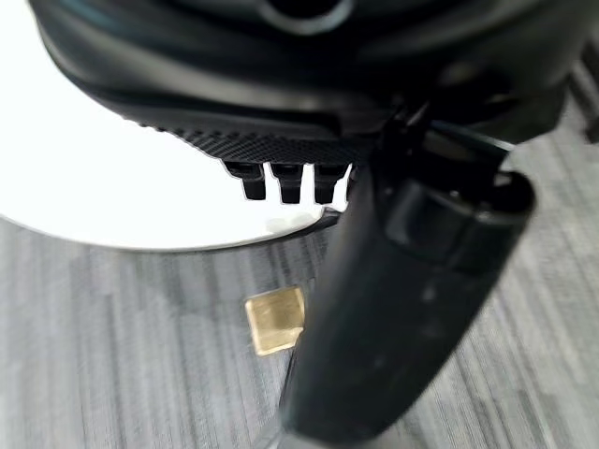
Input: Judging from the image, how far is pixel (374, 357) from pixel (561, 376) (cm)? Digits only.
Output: 72.3
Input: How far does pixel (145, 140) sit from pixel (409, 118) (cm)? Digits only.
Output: 29.9
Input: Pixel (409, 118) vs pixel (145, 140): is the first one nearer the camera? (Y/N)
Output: Y.
